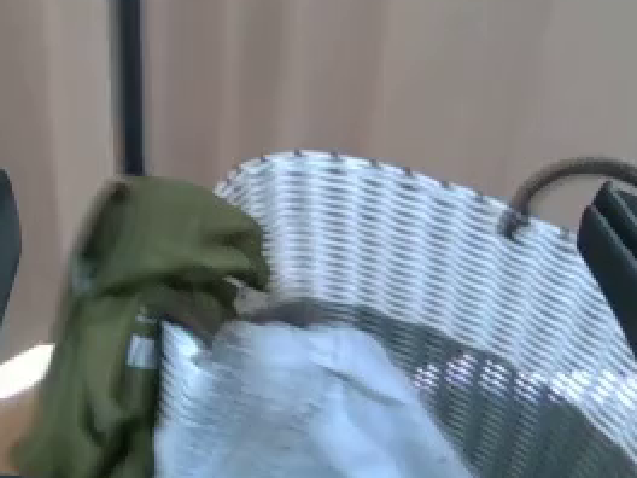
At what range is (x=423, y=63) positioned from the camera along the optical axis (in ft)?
3.044

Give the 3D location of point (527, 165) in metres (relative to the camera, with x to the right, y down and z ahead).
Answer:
(0.264, -0.094, 1.034)

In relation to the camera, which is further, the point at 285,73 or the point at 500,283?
the point at 285,73

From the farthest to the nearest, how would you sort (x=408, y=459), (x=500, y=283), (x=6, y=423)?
(x=6, y=423)
(x=500, y=283)
(x=408, y=459)

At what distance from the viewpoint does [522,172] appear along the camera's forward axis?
1035 millimetres

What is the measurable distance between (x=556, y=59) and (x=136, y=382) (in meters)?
0.704

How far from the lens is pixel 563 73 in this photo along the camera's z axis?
974 millimetres

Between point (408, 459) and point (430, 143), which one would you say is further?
point (430, 143)

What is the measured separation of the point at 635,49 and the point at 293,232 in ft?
1.708

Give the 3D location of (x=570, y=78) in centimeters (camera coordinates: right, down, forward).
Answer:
(30.1, -19.4, 97.8)

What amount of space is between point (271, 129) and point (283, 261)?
257mm

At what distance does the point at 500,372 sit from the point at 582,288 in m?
0.126

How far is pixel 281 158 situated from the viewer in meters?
0.691

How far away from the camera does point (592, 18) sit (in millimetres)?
936

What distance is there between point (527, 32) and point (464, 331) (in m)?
0.412

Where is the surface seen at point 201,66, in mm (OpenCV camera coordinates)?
(-133, -192, 867)

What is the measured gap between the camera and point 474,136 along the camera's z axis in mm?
999

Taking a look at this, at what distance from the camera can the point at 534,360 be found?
0.653 metres

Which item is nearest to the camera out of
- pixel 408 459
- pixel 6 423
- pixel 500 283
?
pixel 408 459

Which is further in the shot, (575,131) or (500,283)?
(575,131)

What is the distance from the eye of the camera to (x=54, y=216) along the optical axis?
36.91 inches

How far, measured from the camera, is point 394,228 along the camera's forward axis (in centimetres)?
68.2

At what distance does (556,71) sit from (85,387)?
72.0cm
